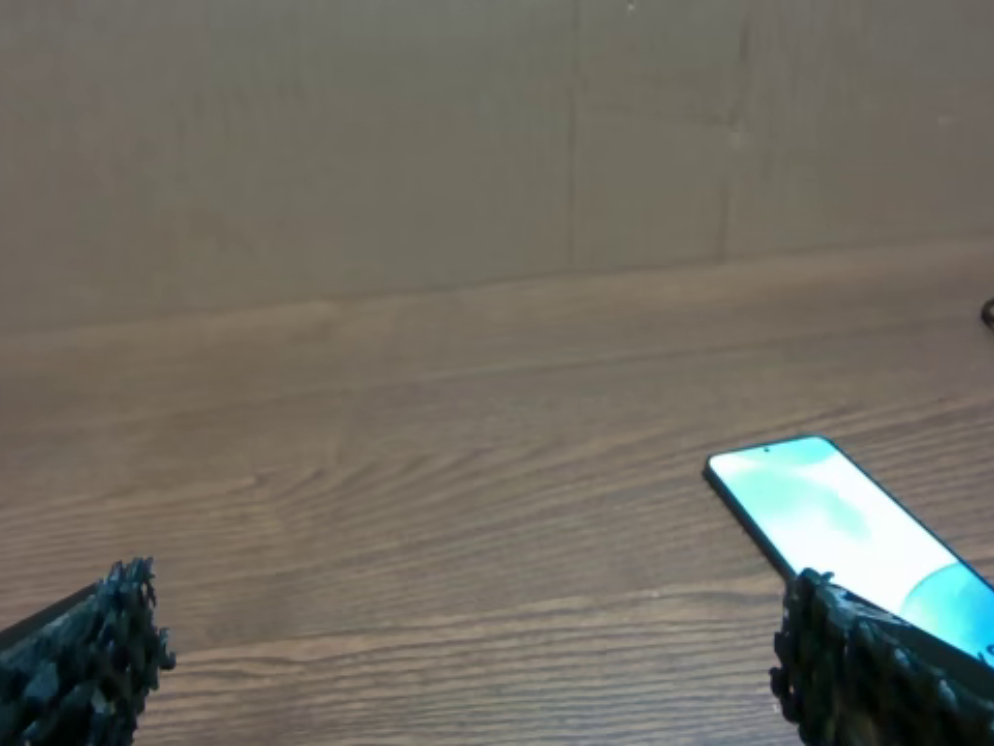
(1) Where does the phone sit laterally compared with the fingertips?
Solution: Approximately 16.8cm right.
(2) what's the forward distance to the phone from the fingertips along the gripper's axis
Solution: 19.6cm forward.
